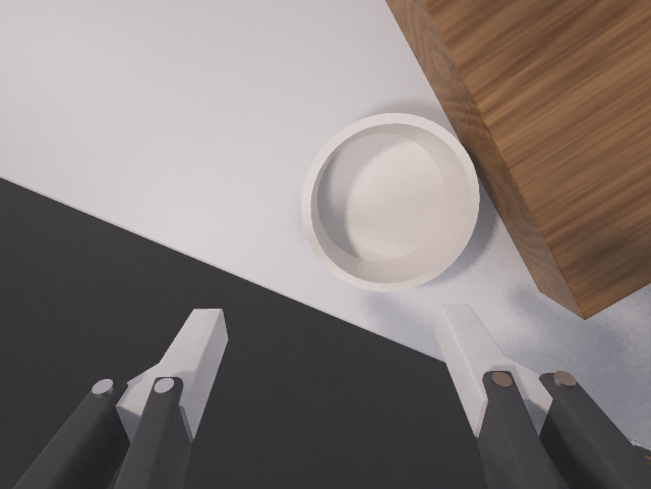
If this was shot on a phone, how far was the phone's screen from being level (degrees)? 15°
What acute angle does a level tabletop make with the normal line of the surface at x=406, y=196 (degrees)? 90°
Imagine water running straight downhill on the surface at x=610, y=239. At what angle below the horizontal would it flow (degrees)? 0°
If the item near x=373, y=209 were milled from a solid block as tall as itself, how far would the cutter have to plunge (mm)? 25 mm
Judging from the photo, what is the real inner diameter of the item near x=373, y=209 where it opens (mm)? 76 mm
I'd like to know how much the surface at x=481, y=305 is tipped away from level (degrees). 0°
